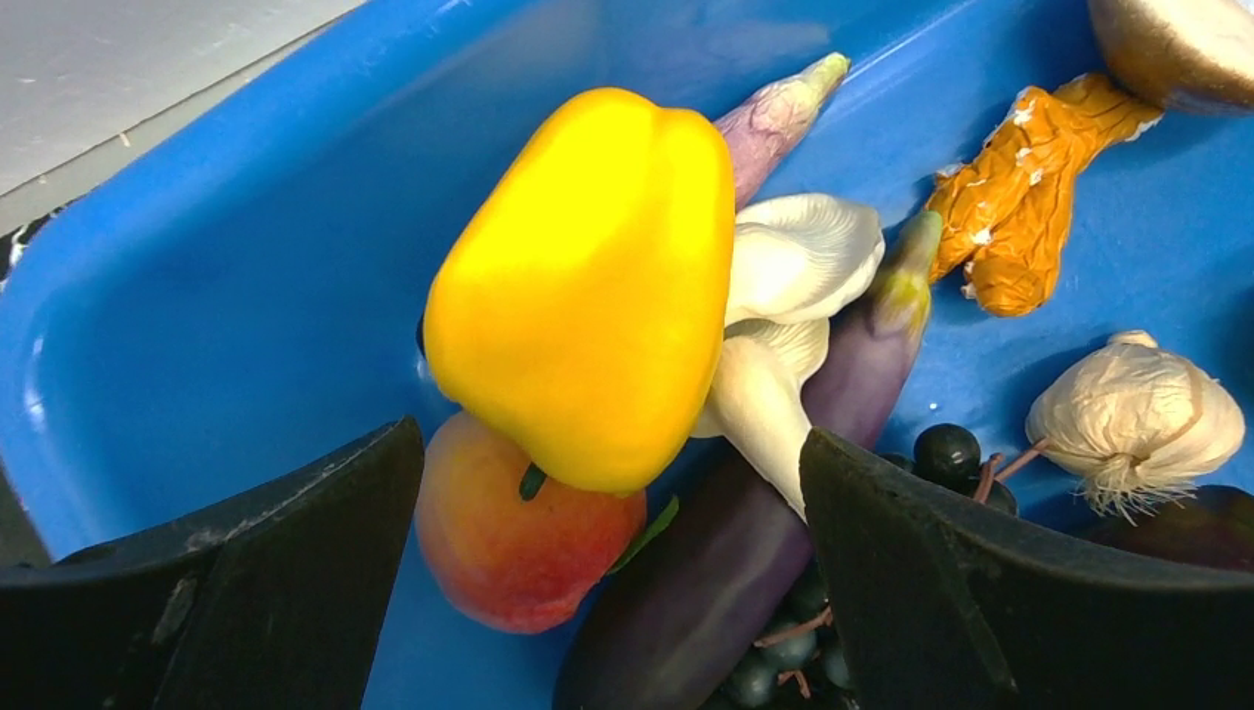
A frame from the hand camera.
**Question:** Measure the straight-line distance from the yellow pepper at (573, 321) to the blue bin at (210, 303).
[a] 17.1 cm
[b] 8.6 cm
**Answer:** [b] 8.6 cm

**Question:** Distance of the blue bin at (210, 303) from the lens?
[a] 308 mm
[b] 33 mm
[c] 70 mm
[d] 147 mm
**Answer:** [d] 147 mm

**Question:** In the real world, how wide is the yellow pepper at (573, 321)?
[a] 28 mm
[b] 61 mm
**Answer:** [b] 61 mm

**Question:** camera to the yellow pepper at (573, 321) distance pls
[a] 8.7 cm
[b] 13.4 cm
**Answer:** [b] 13.4 cm

